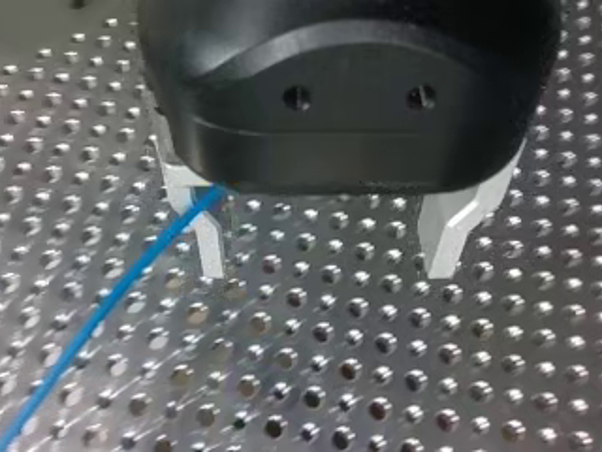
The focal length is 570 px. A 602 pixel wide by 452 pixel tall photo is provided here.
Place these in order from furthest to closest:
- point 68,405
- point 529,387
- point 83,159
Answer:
point 83,159
point 529,387
point 68,405

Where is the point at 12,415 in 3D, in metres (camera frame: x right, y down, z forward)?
(-0.117, 0.077, 0.227)

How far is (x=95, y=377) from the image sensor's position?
236 mm

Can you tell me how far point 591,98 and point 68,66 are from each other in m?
0.287

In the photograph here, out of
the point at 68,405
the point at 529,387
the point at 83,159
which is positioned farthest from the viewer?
the point at 83,159

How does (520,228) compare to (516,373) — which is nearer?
(516,373)

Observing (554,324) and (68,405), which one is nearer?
(68,405)

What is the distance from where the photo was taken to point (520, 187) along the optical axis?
0.966ft

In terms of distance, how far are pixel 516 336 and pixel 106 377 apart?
18.1 centimetres

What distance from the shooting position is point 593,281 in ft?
0.902

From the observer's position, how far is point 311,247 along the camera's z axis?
272 millimetres

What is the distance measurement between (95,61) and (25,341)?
0.155 meters

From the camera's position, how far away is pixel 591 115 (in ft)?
1.048

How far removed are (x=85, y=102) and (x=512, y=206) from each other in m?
0.224

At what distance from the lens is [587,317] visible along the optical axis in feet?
0.876

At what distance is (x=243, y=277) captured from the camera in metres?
0.262

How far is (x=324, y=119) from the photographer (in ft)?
0.271

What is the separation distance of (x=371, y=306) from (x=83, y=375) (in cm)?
12.8

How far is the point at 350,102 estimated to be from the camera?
81 millimetres

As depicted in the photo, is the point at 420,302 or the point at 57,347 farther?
the point at 420,302

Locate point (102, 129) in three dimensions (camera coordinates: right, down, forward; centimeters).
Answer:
(-10.2, -5.0, 29.3)

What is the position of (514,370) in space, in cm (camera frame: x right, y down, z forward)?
(9.4, 6.3, 25.3)

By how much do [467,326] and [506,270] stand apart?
0.036 metres
